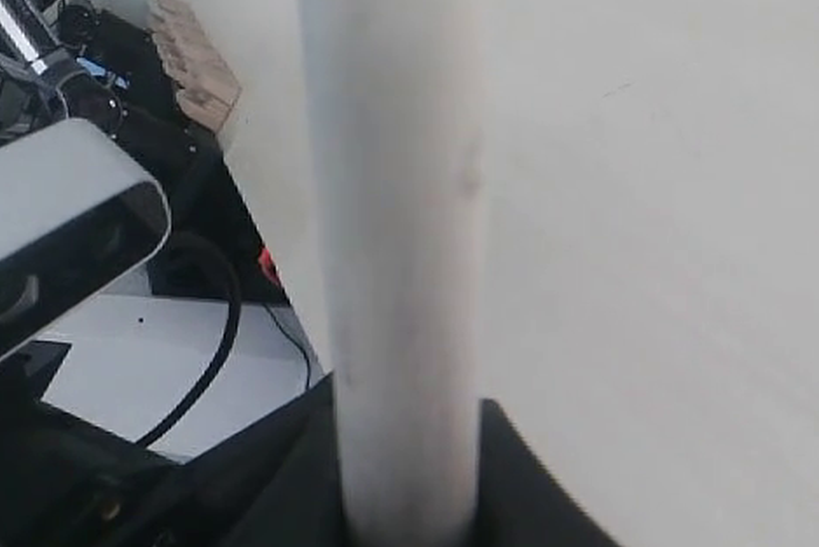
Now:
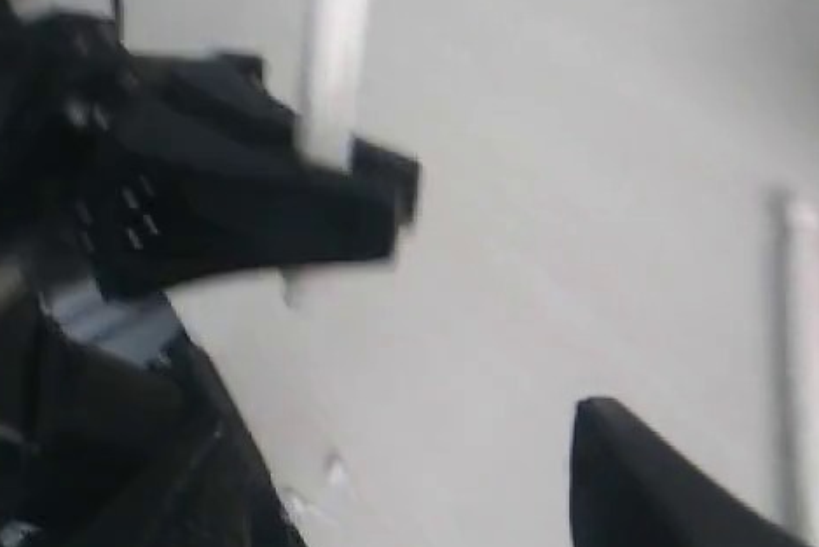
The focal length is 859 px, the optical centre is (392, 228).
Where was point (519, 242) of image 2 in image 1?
[740, 366]
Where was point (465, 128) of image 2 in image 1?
[652, 218]
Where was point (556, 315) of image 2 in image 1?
[806, 472]
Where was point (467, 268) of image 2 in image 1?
[676, 405]
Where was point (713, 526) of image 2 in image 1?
on the gripper
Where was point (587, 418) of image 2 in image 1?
on the gripper
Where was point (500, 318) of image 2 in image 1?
[729, 478]
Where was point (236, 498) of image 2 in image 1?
on the gripper
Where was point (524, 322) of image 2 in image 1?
[763, 483]
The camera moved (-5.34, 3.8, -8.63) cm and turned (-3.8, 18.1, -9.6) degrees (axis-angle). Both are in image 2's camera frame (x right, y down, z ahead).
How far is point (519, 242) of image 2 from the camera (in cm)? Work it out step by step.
In image 1: (740, 366)
Lens distortion: small
Corrected for the turn = (740, 366) rotated by (3.8, -18.1, 9.6) degrees = (430, 331)
Parallax in x = 430 - 519 = -89 px
Pixels from centre = 430 - 392 = 38 px
Depth = (focal length · move right - pixels from centre · move ahead) / parallax = (859 · (-5.34) - 38 · (-8.63)) / (-89) = (-4587.06 - (-327.94)) / (-89) = -4259.12 / (-89) = 47.9 cm
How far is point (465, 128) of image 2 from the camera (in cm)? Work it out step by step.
In image 1: (652, 218)
Lens distortion: small
Corrected for the turn = (652, 218) rotated by (3.8, -18.1, 9.6) degrees = (377, 182)
Parallax in x = 377 - 465 = -88 px
Pixels from centre = 377 - 392 = -15 px
Depth = (focal length · move right - pixels from centre · move ahead) / parallax = (859 · (-5.34) - (-15) · (-8.63)) / (-88) = (-4587.06 - 129.45) / (-88) = -4716.51 / (-88) = 53.6 cm
